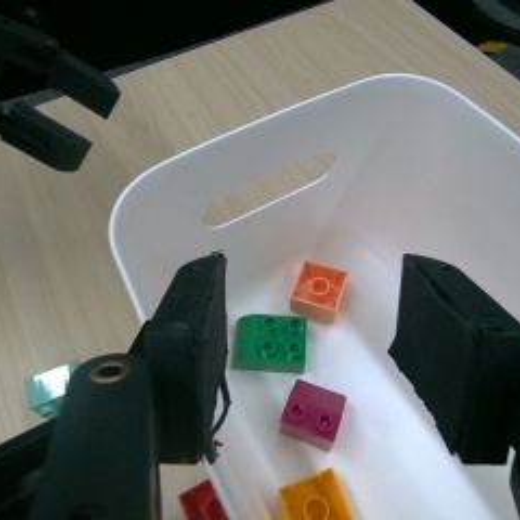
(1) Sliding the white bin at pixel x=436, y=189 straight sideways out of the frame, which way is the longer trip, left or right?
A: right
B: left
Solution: B: left
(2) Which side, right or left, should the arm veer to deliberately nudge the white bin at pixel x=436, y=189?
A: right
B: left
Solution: A: right
